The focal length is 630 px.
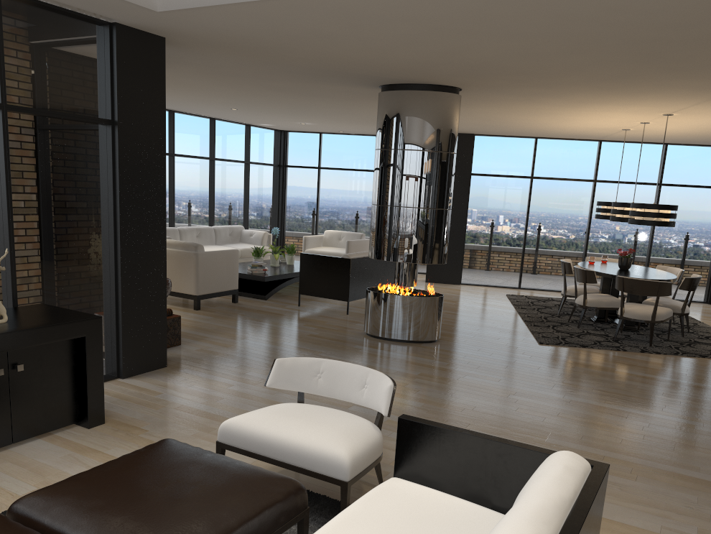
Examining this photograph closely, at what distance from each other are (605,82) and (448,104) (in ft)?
5.01

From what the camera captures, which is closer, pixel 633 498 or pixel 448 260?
pixel 633 498

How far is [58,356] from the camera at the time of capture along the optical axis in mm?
3948

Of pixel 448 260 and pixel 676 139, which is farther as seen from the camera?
pixel 448 260

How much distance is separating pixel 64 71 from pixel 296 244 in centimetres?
909

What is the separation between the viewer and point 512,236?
11.8 m

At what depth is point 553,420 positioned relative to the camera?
4762mm

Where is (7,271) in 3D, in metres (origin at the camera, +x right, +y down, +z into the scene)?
(-2.37, 0.03, 4.33)

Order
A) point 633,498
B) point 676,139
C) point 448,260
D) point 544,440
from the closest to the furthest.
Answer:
point 633,498 < point 544,440 < point 676,139 < point 448,260

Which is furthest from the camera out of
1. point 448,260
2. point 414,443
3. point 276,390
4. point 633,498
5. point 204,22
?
point 448,260

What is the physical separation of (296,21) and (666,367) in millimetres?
5026

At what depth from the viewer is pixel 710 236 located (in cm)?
1132

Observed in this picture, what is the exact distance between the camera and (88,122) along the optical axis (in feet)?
15.8

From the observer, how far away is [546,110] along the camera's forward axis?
26.6 ft

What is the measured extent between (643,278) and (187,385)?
226 inches

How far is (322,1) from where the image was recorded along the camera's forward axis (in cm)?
401

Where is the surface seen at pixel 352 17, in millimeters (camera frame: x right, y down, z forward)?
(-21, -1623, 4322)

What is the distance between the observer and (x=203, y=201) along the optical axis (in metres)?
11.6

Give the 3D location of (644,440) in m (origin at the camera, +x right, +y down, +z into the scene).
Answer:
(2.08, 1.24, 4.46)

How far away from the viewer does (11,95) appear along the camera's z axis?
14.1ft

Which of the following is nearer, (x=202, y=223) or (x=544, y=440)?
(x=544, y=440)

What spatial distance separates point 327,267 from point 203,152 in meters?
4.26

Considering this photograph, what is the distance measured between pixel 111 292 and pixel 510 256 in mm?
8320
